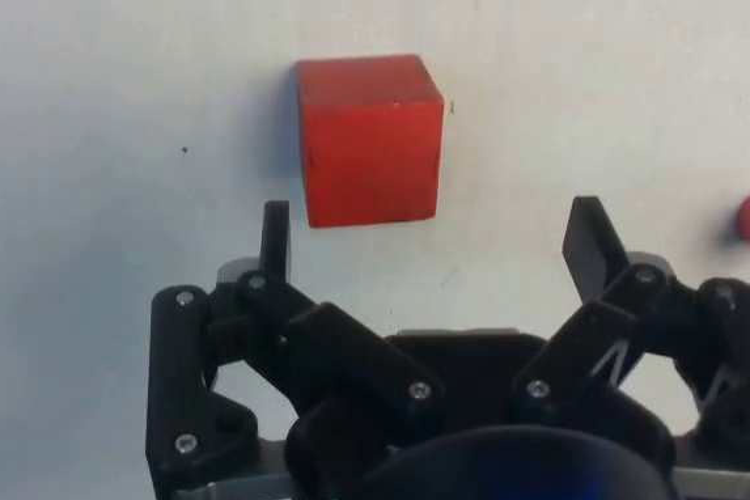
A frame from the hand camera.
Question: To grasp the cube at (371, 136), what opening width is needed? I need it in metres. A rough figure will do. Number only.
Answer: 0.05

